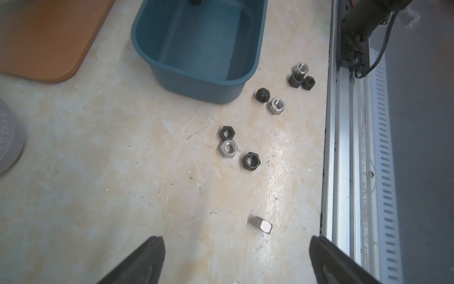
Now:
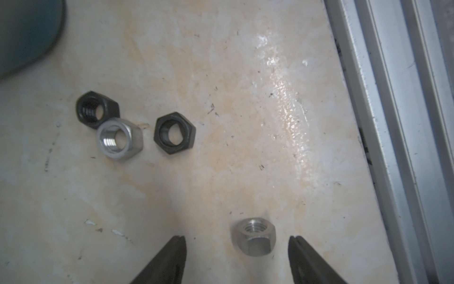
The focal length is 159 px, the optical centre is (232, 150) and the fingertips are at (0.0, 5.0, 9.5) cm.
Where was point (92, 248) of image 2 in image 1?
[181, 184]
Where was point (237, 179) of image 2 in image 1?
[263, 197]
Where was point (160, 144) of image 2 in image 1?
[244, 161]
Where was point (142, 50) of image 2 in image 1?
[253, 125]
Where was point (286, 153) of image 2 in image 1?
[288, 199]
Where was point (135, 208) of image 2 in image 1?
[213, 179]
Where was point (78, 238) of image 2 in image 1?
[178, 175]
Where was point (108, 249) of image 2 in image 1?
[188, 189]
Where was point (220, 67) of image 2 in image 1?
[279, 150]
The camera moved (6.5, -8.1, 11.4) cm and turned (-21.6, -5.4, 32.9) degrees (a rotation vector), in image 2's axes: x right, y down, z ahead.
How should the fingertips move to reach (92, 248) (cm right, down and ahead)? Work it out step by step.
In image 1: (181, 184)
Lens distortion: small
Without the rotation = (181, 184) rotated by (21.6, 5.4, -32.9) degrees = (207, 143)
Parallax in x = 207 - 92 = 115 px
Pixels from centre = 207 - 232 = -25 px
Depth = (focal length * move right - pixels from centre * move ahead) / parallax = (159 * 6.5 - (-25) * 11.4) / 115 = (1033.5 - (-285)) / 115 = 1318.5 / 115 = 11.5 cm
Right of the camera ~ -10.2 cm
Down from the camera ~ 6.6 cm
From the fingertips = (right, down, depth) - fingertips = (-10.2, 6.6, 11.5) - (0.0, 5.0, 9.5) = (-10.2, 1.6, 2.0) cm
Between the fingers? no
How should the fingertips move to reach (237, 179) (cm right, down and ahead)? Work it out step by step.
In image 1: (263, 197)
Lens distortion: small, but non-square pixels can throw off triangulation
Estimated depth ~ 11.5 cm
Right of the camera = (x - centre x) * depth / focal length = (237 - 232) * 11.5 / 159 = 0.4 cm
Down from the camera = (y - centre y) * depth / focal length = (179 - 150) * 11.5 / 159 = 2.1 cm
From the fingertips = (right, down, depth) - fingertips = (0.4, 2.1, 11.5) - (0.0, 5.0, 9.5) = (0.4, -2.9, 2.0) cm
Between the fingers? no
